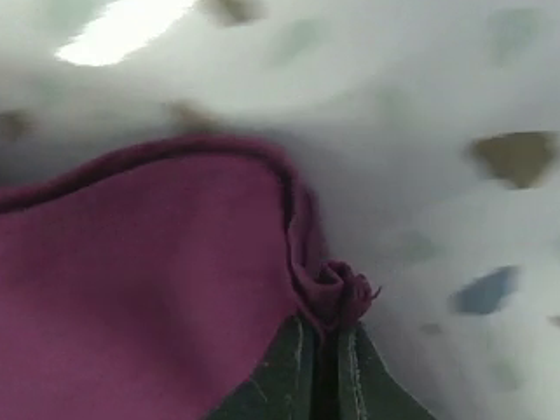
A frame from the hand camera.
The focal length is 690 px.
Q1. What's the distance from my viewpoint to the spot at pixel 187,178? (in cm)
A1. 16.0 cm.

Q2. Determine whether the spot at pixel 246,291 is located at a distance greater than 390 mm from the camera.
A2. No.

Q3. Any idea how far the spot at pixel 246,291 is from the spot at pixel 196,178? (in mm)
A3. 30 mm.

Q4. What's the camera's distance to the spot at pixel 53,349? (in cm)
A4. 19.2 cm.

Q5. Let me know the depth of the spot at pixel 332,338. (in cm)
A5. 13.6 cm.

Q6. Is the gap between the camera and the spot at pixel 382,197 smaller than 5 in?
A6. No.

